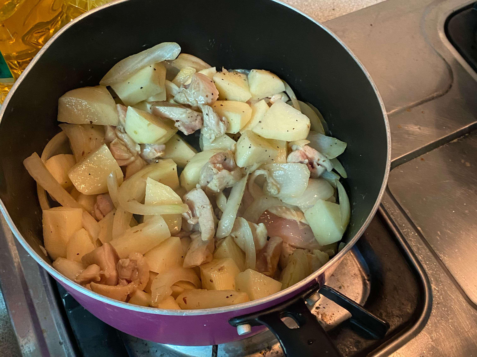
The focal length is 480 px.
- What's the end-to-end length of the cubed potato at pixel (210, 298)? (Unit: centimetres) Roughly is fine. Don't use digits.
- four centimetres
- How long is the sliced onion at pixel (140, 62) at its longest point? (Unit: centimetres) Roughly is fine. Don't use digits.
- six centimetres
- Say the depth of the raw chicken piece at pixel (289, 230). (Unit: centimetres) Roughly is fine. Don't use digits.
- thirty centimetres
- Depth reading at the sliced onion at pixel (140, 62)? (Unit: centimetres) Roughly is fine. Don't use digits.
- thirty-one centimetres
